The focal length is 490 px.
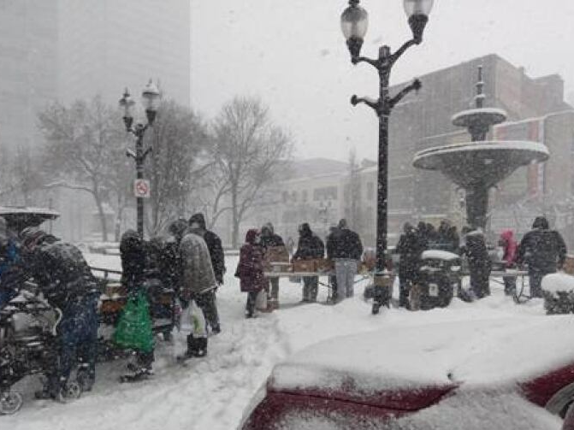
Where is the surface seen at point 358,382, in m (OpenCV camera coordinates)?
(0.28, 0.66, 1.92)

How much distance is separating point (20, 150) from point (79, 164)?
8.27m

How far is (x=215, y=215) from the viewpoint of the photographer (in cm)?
4253

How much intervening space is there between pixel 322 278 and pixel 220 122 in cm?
2493

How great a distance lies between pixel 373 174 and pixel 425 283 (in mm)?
56388

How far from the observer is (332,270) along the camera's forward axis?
35.8 feet

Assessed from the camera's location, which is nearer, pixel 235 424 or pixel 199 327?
pixel 235 424

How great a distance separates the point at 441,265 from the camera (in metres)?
8.88

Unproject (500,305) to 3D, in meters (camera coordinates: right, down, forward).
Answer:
(4.21, 1.79, 9.65)

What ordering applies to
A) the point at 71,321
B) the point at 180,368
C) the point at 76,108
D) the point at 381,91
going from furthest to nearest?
1. the point at 76,108
2. the point at 381,91
3. the point at 180,368
4. the point at 71,321

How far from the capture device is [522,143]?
35.6ft

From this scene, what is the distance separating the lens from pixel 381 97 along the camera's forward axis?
8.13 metres

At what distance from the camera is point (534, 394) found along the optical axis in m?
1.64

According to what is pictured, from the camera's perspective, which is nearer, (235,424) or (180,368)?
(235,424)

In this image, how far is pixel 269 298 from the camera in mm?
10671

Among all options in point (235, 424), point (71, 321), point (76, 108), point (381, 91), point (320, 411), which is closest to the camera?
point (320, 411)

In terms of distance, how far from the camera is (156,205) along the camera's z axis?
17587mm

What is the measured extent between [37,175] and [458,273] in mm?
37621

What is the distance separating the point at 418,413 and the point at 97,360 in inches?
231

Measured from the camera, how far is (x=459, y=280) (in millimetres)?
9987

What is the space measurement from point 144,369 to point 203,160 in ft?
124

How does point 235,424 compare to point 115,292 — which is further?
point 115,292

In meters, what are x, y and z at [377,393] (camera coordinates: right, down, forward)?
(0.34, 0.67, 1.85)
